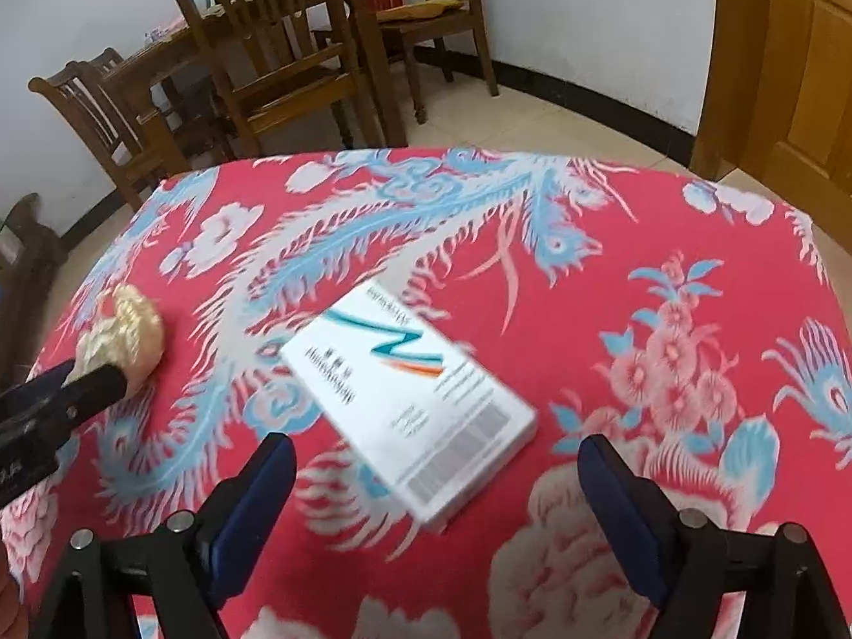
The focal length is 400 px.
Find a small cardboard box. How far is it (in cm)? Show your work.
Position in the image: (411, 400)
Opposite edges: (351, 447), (457, 343)
Span in pixels = √((457 − 351)² + (447 − 343)²) = 148 px
True span ≈ 5.0 cm
Distance = focal length × true span / span in pixels = 400 × 5.0 / 148 = 13.5 cm
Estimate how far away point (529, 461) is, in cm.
12.9
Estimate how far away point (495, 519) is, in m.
0.119
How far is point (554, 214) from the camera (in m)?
0.199
